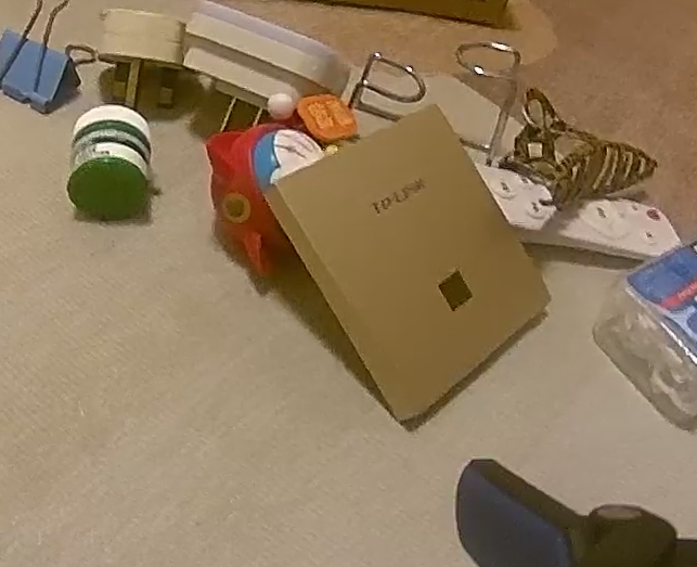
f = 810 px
Distance of the surface at (514, 59) relative to the surface at (451, 406) in mm? -> Around 236 millimetres
How much more distant than the surface at (451, 406) is the surface at (514, 59) in mm? -> Around 160 millimetres
What is the distance between the surface at (210, 276) and the surface at (100, 309), measured point to point in mm? -> Around 42 millimetres
please estimate depth for the surface at (107, 265)
(Unit: mm) -> Around 276 millimetres
What is the depth value of the surface at (210, 276) in mm? -> Around 283 millimetres
Based on this photo, what's the distance between the surface at (107, 265) and the surface at (141, 335) in mm? -> Around 33 millimetres
